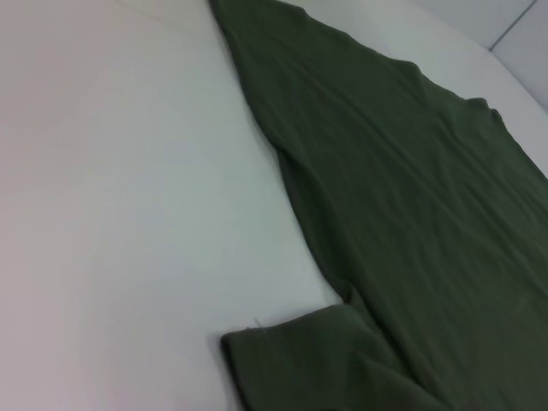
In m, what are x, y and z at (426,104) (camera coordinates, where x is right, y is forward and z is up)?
(0.190, 0.628, 0.126)

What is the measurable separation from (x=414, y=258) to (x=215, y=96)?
175mm

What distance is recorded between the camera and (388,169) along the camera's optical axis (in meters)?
0.436

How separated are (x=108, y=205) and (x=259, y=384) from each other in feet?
0.336

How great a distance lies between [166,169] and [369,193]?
0.549 ft

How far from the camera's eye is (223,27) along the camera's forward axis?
45.0cm

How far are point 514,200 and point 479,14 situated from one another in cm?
76.2

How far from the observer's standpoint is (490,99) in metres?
0.868

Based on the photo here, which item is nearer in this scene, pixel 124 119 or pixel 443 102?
pixel 124 119

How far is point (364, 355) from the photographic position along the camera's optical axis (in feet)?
0.843

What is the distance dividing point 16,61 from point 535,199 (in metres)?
0.554

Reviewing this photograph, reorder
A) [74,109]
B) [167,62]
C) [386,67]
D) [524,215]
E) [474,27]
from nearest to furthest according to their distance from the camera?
1. [74,109]
2. [167,62]
3. [524,215]
4. [386,67]
5. [474,27]

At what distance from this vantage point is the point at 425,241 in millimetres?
380

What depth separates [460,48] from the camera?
105.0 cm

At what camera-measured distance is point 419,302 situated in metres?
0.315

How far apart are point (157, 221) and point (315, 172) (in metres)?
0.142

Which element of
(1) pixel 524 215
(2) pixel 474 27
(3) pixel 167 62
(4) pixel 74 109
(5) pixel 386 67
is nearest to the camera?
(4) pixel 74 109

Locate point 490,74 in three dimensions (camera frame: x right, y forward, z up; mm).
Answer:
(435, 1032, 264)

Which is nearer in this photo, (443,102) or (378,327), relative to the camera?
(378,327)

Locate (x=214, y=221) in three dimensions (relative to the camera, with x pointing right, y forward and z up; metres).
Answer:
(-0.028, 0.269, -0.006)

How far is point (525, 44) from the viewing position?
1.195 metres

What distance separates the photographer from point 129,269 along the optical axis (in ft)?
0.715

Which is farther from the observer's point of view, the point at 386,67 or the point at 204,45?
the point at 386,67
